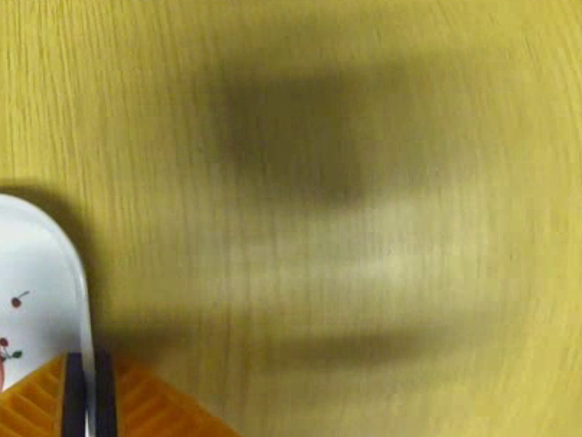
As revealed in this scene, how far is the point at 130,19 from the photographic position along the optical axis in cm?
14.5

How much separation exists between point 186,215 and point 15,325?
78mm

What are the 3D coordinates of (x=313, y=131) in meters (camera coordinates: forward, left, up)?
(0.151, -0.008, 0.031)

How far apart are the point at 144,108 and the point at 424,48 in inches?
4.09

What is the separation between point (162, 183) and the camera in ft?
0.49

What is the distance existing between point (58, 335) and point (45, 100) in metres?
0.10

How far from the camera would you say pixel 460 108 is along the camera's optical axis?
154mm

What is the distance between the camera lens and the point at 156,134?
147 mm

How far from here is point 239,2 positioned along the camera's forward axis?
0.483 feet

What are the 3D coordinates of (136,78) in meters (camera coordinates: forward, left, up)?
(0.146, 0.051, 0.055)

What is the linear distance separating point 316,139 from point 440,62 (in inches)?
2.27

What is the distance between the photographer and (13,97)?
14.3 centimetres

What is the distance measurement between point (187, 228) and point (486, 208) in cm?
10.6

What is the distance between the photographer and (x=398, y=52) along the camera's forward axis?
152 mm

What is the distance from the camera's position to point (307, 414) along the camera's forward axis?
155mm

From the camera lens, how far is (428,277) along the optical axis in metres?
0.15

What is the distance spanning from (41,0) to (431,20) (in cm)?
15.2

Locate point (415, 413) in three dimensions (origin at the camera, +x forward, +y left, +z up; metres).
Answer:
(0.158, -0.056, -0.083)
